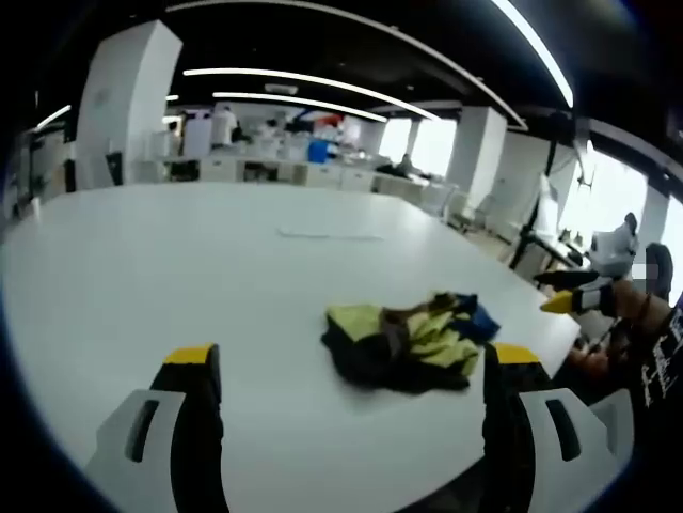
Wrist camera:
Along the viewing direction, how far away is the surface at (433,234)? It's 2.8 feet away.
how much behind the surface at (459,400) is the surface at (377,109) Depth difference is 18.0 feet.
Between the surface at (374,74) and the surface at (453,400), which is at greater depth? The surface at (374,74), I'd say.
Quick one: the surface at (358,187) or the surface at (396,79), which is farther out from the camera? Farther: the surface at (396,79)
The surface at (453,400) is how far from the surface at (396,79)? I'd say 16.9 feet.
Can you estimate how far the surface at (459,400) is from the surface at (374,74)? Estimated: 16.9 feet.
